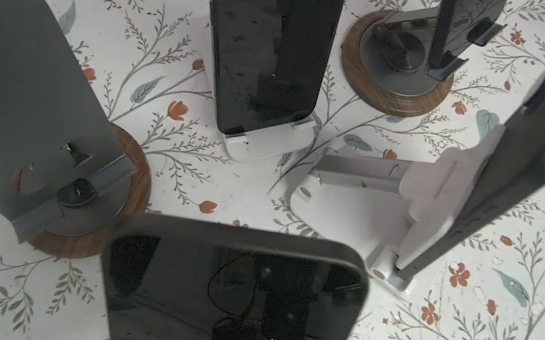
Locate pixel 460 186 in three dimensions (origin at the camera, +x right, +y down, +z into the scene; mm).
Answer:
(85, 8, 172)

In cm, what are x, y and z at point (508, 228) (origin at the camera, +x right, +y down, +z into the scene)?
(17.5, 4.2, 27.9)

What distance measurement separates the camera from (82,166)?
19.1cm

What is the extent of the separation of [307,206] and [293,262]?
6.34 inches

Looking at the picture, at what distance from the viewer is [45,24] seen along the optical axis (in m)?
0.14

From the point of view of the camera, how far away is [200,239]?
3.45 inches

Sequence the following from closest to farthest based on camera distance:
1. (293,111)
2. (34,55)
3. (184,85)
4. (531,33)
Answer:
(34,55) → (293,111) → (184,85) → (531,33)

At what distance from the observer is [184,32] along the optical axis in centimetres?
30.3

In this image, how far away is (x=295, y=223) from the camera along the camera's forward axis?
256 mm

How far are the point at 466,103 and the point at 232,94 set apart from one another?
0.20 m

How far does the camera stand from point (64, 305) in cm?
21.4

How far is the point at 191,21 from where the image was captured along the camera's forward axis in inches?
12.10

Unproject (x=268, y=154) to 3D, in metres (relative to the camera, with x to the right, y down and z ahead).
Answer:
(-0.004, -0.009, 0.266)

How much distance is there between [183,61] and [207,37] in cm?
2.8

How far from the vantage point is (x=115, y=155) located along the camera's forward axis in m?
0.20

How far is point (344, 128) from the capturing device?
292 mm

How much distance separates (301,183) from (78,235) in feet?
0.48

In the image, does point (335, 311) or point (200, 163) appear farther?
point (200, 163)

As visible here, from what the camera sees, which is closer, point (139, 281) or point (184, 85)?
point (139, 281)

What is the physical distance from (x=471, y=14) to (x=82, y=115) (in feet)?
0.78

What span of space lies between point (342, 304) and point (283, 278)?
0.062 feet

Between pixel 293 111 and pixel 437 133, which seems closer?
pixel 293 111

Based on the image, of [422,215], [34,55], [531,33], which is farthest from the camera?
[531,33]
